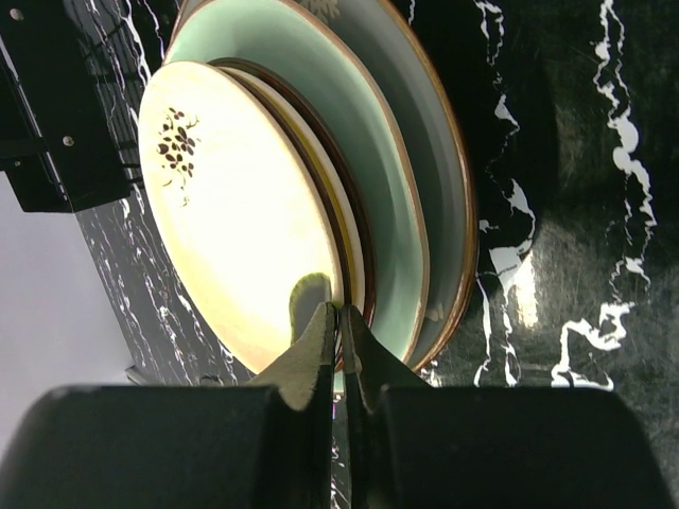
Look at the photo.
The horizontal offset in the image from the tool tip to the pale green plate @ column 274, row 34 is 2.4 centimetres left.
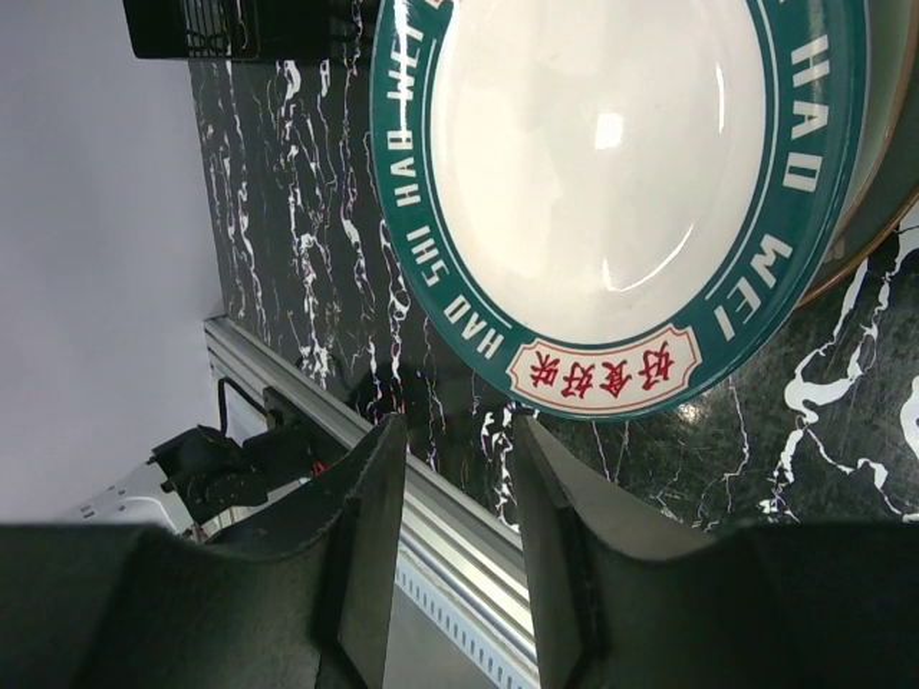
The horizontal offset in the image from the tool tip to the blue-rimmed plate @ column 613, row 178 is 5.7 centimetres right.
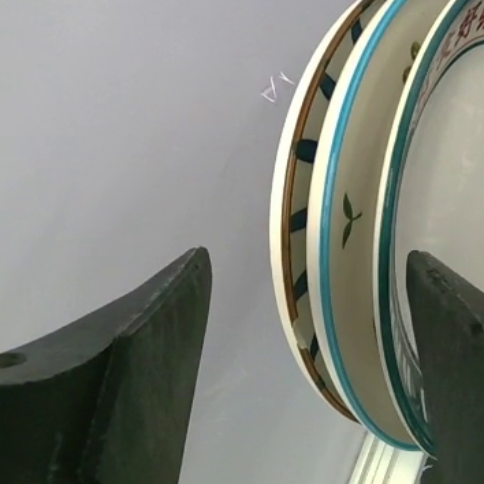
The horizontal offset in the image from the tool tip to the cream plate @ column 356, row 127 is 1.2 centimetres right.
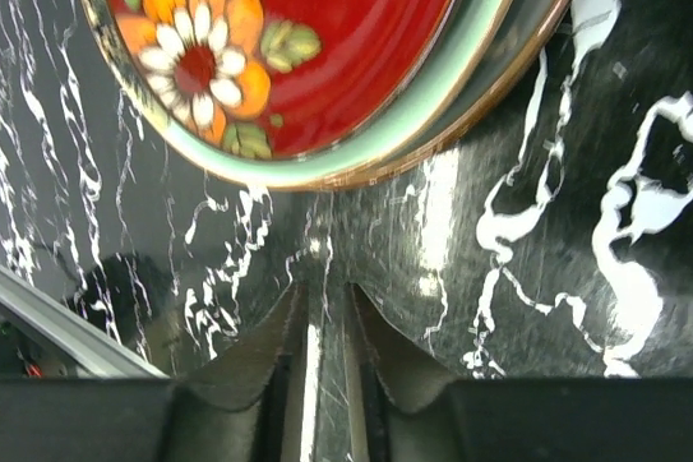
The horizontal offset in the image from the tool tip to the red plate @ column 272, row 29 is 1.8 centimetres left.
